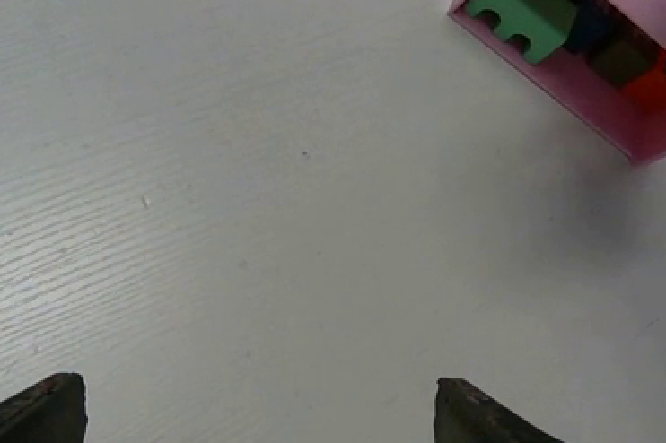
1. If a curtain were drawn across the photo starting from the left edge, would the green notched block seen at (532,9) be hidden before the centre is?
no
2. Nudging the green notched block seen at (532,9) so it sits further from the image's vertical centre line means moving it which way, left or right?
right
